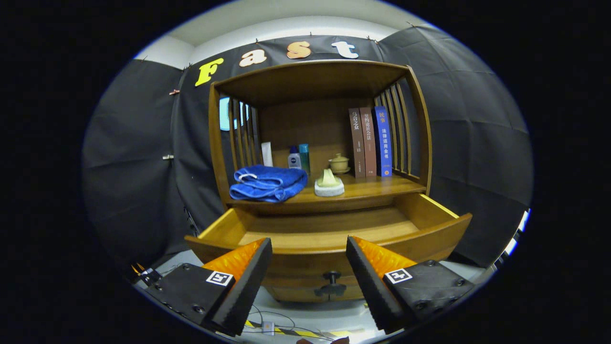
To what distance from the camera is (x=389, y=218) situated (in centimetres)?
40.0

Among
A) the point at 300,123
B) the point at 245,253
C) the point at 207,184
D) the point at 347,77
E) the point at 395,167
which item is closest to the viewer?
the point at 245,253

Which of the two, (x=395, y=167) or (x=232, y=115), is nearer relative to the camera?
(x=232, y=115)

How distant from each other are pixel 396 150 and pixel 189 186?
1430 millimetres

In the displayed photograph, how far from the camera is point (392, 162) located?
0.507 m

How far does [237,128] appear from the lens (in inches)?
18.77

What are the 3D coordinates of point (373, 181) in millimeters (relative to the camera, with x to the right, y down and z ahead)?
(193, 10, 444)

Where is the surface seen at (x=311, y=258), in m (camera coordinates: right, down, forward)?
(0.004, 0.123, 0.184)

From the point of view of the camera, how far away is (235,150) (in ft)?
1.453

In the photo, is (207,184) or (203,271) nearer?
(203,271)

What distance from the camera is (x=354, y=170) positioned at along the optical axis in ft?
1.681

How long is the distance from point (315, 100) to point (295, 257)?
666mm

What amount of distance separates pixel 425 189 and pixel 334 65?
1.395ft

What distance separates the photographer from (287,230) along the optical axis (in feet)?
1.378

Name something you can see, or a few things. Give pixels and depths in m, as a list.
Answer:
- folded blue terry towel (267, 182): 0.389 m
- lidded ceramic cup (339, 163): 0.572 m
- pulled-out wooden drawer (329, 239): 0.361 m
- white dish (329, 184): 0.368 m

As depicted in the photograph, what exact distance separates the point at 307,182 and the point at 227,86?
1.429 ft

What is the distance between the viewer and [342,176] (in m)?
0.551

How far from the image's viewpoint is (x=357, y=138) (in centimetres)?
48.1
